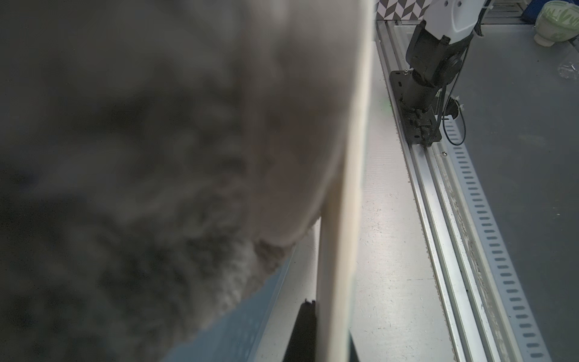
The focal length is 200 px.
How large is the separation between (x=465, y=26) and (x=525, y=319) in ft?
1.261

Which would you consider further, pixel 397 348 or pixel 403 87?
pixel 403 87

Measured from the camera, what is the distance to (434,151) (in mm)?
380

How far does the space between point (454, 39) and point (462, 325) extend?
369 millimetres

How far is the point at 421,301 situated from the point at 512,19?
73.3 centimetres

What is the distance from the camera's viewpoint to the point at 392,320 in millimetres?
285

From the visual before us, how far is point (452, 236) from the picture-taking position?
32.7 centimetres

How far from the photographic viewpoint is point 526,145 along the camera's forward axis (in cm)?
38.3

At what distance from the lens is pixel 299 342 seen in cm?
6.8

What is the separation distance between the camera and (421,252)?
0.319m

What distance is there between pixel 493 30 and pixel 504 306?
61.6cm

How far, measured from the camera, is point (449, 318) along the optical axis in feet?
0.941

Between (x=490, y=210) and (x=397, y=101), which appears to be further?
(x=397, y=101)

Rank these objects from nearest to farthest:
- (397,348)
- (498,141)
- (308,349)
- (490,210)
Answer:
(308,349) < (397,348) < (490,210) < (498,141)

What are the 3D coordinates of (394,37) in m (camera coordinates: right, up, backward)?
(0.220, 0.345, -0.489)

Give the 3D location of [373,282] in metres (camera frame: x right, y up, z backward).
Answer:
(0.105, -0.128, -0.302)

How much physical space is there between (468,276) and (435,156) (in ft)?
0.638

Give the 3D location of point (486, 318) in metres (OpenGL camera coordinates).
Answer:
(0.261, -0.170, -0.287)

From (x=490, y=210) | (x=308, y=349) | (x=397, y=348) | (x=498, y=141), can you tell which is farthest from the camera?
(x=498, y=141)

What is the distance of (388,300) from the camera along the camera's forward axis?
29.4 centimetres

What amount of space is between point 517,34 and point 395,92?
1.313 feet

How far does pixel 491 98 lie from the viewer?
0.426 metres
